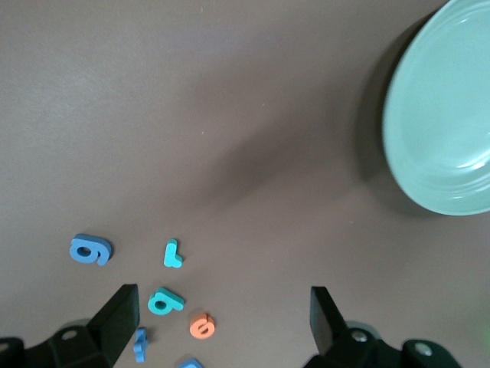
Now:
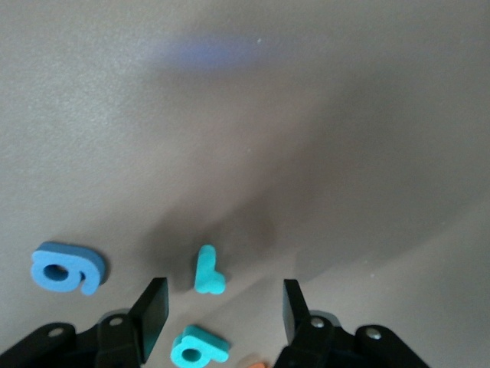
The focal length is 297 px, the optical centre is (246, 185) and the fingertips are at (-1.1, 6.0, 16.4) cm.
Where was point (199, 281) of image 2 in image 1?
[166, 259]
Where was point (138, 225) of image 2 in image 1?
[134, 220]
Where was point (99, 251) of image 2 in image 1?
[109, 239]
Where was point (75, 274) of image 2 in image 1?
[95, 253]
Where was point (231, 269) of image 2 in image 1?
[187, 252]
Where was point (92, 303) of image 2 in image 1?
[102, 271]
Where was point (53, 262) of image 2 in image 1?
[83, 245]
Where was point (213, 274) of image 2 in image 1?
[175, 256]
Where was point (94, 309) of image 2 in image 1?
[103, 275]
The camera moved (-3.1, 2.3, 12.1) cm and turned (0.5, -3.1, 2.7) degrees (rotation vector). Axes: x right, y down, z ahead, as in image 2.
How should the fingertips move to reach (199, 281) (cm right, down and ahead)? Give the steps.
Same point in image 1: (166, 259)
Lens distortion: small
Corrected for the turn = (166, 259) rotated by (-0.5, 3.1, -2.7) degrees = (186, 264)
Parallax in y = 264 - 281 = -17 px
Pixels from centre = 264 - 185 = 79 px
Depth = (focal length * move down - pixels from centre * move ahead) / parallax = (297 * 2.3 - 79 * 12.1) / (-17) = (683.1 - 955.9) / (-17) = -272.8 / (-17) = 16.0 cm
Right of the camera = (x - centre x) * depth / focal length = (199 - 246) * 16.0 / 297 = -2.5 cm
Down from the camera = (y - centre y) * depth / focal length = (281 - 185) * 16.0 / 297 = 5.2 cm
Offset = (right, down, depth) - fingertips = (-2.5, 5.2, 16.0) - (-1.1, 6.0, 16.4) = (-1.4, -0.8, -0.4) cm
Between the fingers? yes
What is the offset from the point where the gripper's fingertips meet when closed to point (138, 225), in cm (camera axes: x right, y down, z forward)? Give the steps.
Same point in image 1: (134, 220)
Lens distortion: small, but the shift is too small to rely on once the turn is undone
Depth by eye ~ 15.3 cm
Right of the camera = (x - centre x) * depth / focal length = (138 - 246) * 15.3 / 297 = -5.6 cm
Down from the camera = (y - centre y) * depth / focal length = (225 - 185) * 15.3 / 297 = 2.1 cm
Offset = (right, down, depth) - fingertips = (-5.6, 2.1, 15.3) - (-1.1, 6.0, 16.4) = (-4.5, -3.9, -1.1) cm
Between the fingers? no
